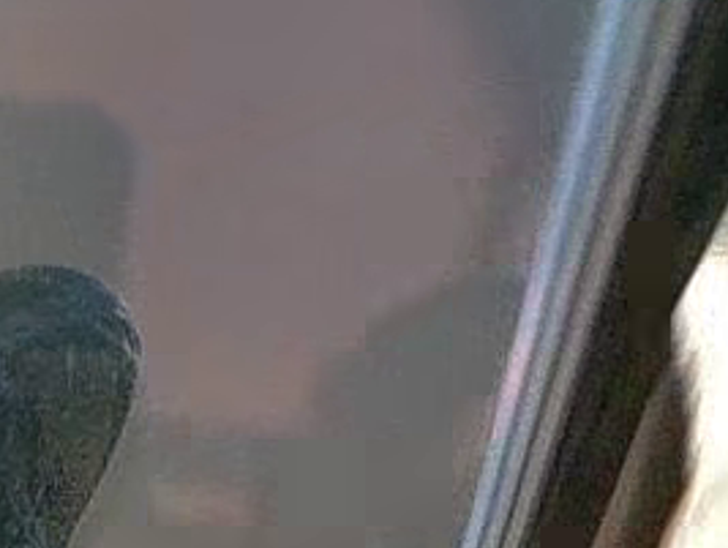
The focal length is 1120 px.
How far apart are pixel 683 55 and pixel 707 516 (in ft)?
0.281

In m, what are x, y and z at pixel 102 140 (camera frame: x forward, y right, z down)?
(0.179, -0.042, -0.021)

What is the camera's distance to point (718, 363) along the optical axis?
6.99 inches

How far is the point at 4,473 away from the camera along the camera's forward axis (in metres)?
0.074

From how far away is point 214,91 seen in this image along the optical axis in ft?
0.550

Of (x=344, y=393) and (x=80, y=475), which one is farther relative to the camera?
(x=344, y=393)

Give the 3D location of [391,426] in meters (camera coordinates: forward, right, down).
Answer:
(0.209, 0.005, 0.029)

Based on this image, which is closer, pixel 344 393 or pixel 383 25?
pixel 383 25

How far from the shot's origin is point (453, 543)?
0.227m

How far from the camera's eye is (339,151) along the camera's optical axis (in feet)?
0.559

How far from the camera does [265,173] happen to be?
0.176m

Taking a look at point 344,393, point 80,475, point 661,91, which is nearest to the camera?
point 80,475

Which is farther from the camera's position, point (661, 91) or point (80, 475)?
point (661, 91)

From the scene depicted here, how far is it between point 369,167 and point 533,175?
0.083 ft

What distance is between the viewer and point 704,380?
18.0 cm

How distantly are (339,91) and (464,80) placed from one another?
19mm

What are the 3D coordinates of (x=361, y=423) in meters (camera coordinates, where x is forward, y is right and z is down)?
(0.210, 0.000, 0.028)

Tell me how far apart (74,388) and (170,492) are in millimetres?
154

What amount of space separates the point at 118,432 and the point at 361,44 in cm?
7.6

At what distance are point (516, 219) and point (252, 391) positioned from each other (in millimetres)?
66

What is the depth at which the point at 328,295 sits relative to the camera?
0.191 meters

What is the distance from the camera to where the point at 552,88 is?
0.156 meters

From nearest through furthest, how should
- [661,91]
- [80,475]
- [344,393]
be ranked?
1. [80,475]
2. [661,91]
3. [344,393]
